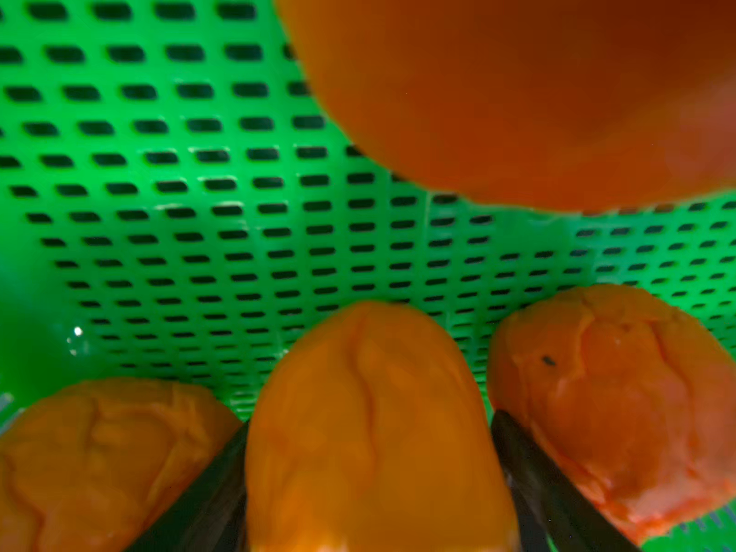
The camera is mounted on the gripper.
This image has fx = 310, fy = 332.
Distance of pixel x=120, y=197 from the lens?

Around 0.080m.

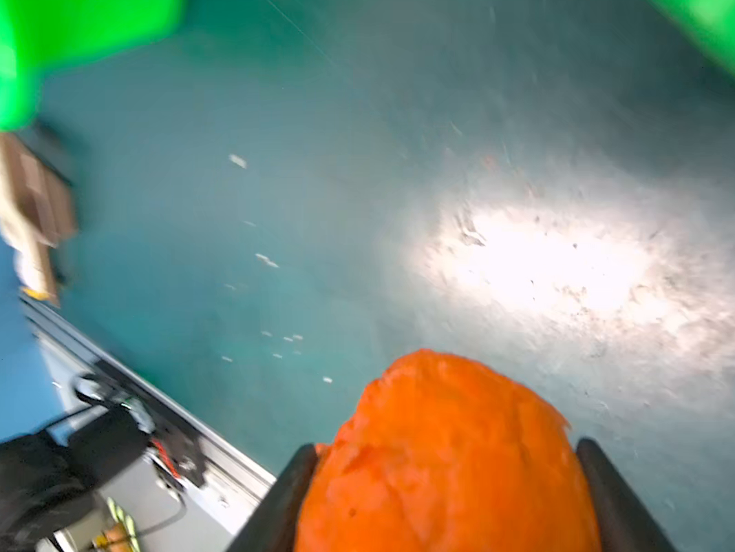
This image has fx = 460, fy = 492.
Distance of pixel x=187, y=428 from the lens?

Around 0.509m.

